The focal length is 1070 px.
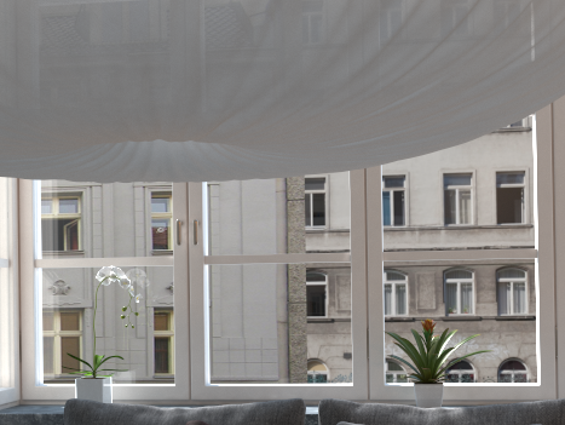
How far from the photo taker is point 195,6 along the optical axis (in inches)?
45.6

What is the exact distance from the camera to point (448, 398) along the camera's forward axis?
3.97m

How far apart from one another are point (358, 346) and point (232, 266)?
57437 millimetres

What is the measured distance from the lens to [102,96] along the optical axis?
1321 mm

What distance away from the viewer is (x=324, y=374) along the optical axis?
197 feet

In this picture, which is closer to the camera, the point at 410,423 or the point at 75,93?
the point at 75,93

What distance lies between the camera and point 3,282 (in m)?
20.8

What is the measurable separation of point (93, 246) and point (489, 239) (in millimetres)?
22977

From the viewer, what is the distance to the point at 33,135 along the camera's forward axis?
4.89 feet

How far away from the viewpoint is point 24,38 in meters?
1.20

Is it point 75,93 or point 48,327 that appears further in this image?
point 48,327

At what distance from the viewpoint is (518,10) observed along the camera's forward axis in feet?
4.31

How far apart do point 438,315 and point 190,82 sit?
190ft

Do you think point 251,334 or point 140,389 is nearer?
point 140,389

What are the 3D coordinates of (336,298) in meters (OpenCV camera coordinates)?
(3.07, 4.87, 60.41)

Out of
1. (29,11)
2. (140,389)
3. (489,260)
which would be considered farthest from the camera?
(489,260)

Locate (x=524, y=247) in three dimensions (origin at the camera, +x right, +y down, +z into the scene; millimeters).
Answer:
(12772, 1889, 56994)

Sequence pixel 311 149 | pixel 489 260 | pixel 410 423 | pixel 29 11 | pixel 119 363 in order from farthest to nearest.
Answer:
pixel 119 363
pixel 489 260
pixel 410 423
pixel 311 149
pixel 29 11

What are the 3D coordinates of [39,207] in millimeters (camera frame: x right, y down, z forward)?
(-9368, -179, 41038)

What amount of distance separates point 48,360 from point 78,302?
3887 millimetres

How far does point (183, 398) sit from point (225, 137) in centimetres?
272

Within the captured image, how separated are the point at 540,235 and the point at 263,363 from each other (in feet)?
186

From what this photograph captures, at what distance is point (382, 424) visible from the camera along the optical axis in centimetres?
340
